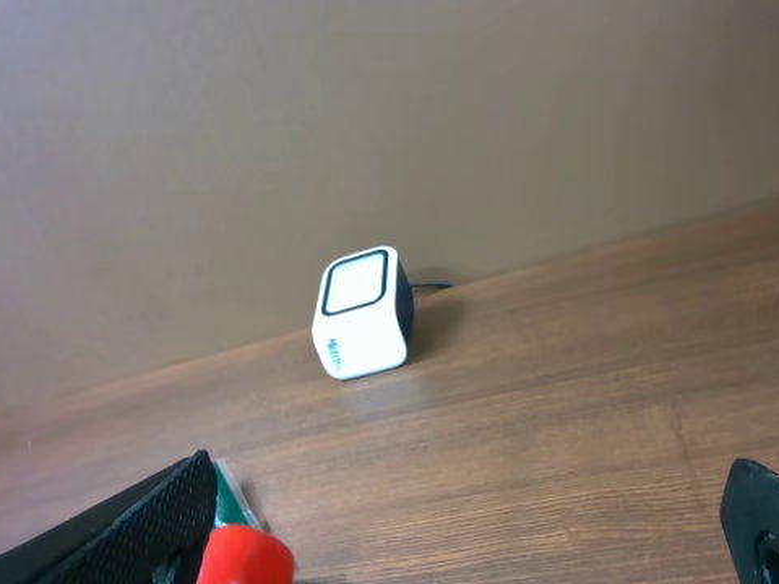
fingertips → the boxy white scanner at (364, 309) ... 42.6 centimetres
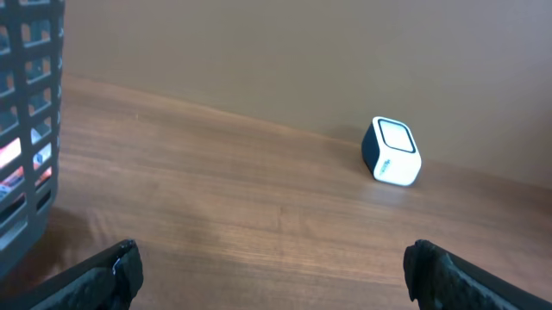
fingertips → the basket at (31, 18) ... 18.9 centimetres
